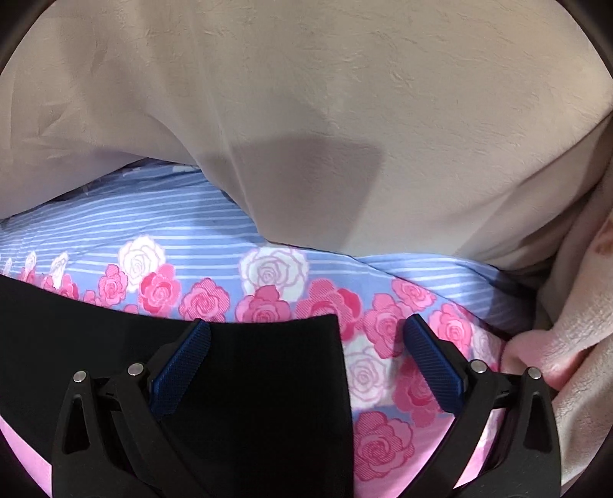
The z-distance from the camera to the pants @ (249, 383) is 10 centimeters.
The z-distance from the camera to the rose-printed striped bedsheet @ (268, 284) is 13 centimeters.
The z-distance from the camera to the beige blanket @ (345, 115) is 7 centimeters.
